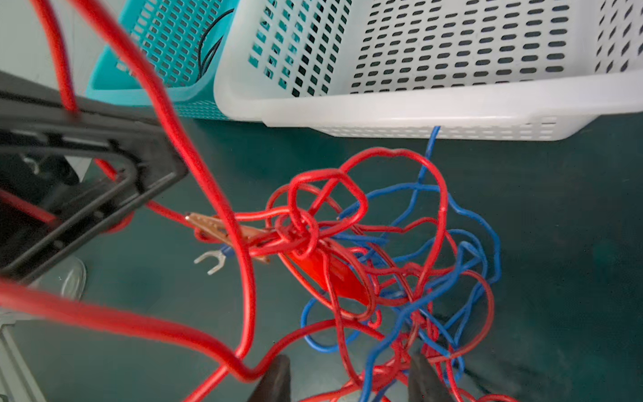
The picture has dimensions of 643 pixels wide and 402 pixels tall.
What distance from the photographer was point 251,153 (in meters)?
0.356

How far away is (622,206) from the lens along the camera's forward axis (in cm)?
15.8

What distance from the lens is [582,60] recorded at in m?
0.183

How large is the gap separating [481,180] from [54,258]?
0.225 metres

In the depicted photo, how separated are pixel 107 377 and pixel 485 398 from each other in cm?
41.2

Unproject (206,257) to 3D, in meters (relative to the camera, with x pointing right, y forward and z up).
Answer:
(-0.124, 0.346, -0.058)

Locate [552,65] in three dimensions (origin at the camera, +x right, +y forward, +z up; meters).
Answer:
(0.160, 0.195, 0.087)

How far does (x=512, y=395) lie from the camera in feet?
0.539

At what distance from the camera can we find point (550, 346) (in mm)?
160

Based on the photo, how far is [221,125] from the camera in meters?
0.405

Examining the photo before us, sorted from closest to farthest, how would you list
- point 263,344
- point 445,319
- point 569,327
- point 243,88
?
point 569,327 → point 445,319 → point 243,88 → point 263,344

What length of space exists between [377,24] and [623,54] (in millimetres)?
202

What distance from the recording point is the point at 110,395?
1.207 feet

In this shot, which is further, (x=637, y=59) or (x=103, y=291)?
(x=103, y=291)

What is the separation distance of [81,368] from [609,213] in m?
0.568

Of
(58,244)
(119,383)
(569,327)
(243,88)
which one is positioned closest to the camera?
(58,244)

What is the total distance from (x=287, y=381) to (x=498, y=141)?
0.201 m

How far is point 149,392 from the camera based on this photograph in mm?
334

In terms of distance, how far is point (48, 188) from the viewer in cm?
12.0

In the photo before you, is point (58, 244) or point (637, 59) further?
point (637, 59)

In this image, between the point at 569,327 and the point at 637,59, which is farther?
the point at 569,327

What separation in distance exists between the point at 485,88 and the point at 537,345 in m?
0.141

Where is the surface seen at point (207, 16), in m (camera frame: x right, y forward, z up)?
(-0.167, 0.465, 0.256)
